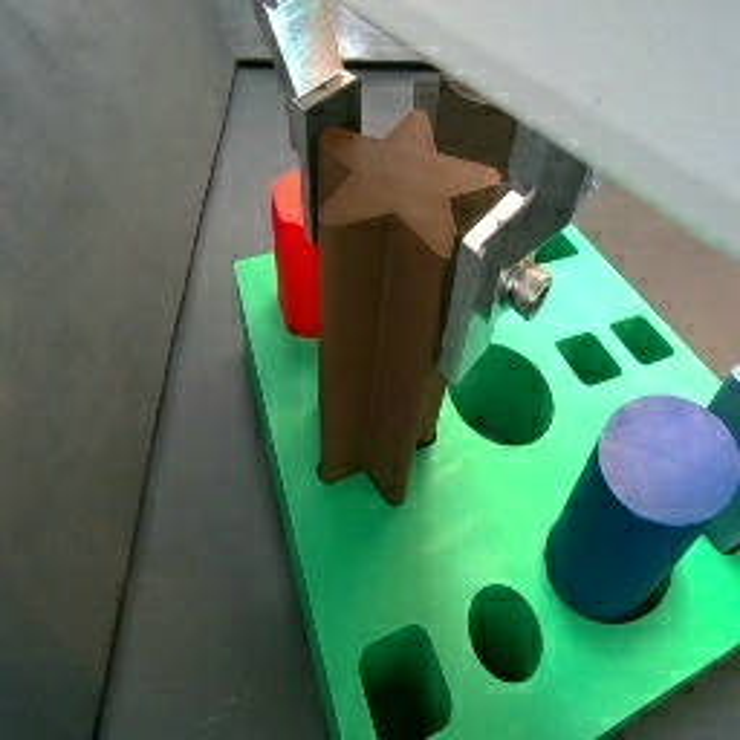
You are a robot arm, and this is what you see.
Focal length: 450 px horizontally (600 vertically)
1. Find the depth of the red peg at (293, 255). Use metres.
about 0.214 metres
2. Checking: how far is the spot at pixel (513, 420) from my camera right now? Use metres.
about 0.261 metres
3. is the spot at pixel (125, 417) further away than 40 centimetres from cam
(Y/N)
N
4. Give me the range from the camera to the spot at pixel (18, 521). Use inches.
about 7.3 inches
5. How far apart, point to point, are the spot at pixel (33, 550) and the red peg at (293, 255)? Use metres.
about 0.144 metres
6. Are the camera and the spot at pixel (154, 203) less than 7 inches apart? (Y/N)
N
